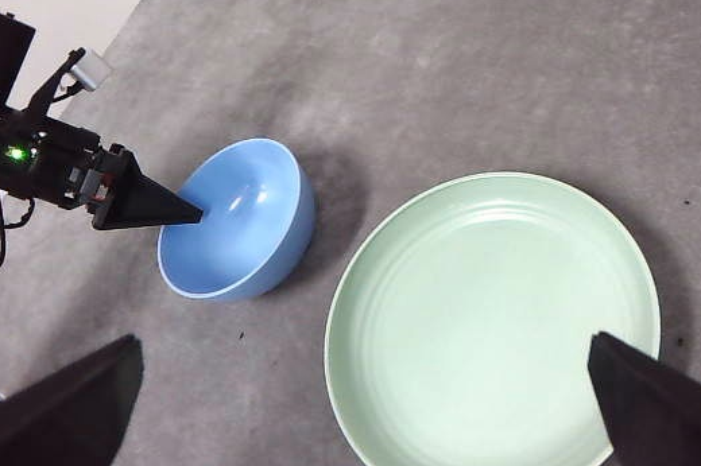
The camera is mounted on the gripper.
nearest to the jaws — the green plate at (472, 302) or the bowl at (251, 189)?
green plate
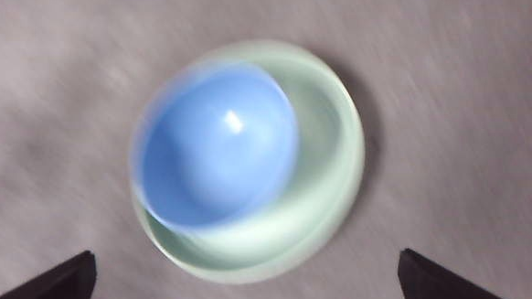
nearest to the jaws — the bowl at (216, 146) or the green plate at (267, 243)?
green plate
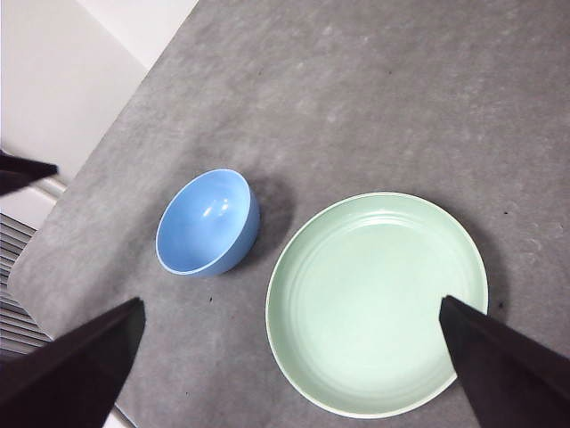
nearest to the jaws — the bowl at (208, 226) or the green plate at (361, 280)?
green plate
